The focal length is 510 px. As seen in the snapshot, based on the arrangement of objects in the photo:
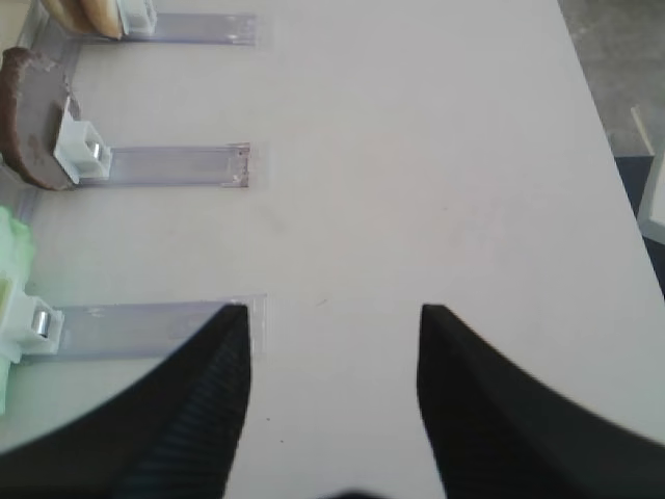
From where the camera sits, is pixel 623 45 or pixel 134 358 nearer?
pixel 134 358

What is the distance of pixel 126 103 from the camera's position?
410 millimetres

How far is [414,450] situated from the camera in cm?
29.6

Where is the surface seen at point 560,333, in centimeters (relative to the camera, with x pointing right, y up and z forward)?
(14.8, -6.5, 33.6)

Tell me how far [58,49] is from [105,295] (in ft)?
0.77

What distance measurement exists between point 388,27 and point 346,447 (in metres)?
0.36

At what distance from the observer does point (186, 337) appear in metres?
0.32

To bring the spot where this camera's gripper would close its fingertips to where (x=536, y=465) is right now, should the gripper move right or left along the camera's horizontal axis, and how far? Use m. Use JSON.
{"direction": "right", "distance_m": 0.023}

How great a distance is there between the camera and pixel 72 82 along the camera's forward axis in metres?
0.42

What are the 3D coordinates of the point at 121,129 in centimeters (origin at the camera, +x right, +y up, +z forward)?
(-16.6, 8.1, 39.6)

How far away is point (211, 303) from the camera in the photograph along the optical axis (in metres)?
0.33

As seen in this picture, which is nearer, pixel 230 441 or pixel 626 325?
pixel 230 441

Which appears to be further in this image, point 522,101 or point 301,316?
point 522,101

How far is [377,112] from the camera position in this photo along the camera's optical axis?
1.374ft

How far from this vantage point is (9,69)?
0.29 meters

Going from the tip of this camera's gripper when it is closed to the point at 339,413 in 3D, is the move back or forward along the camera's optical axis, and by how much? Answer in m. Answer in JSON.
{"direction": "forward", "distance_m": 0.181}

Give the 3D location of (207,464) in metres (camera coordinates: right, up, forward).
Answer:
(-0.021, -0.038, 0.085)

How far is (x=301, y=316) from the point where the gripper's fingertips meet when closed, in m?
0.21

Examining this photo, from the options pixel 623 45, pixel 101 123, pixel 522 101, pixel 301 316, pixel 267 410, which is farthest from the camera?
pixel 623 45

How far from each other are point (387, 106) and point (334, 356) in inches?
8.46

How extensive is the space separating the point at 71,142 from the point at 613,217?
0.39 meters

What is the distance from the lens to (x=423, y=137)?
16.10 inches

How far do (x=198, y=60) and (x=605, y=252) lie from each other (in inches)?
14.02

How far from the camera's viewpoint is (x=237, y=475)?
0.931 ft

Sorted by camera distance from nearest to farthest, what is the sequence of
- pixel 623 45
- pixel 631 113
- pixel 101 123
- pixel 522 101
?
pixel 101 123, pixel 522 101, pixel 631 113, pixel 623 45

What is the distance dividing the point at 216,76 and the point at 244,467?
0.30 metres

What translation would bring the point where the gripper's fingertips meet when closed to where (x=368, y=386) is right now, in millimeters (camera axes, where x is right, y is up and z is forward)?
(21, -68, 190)
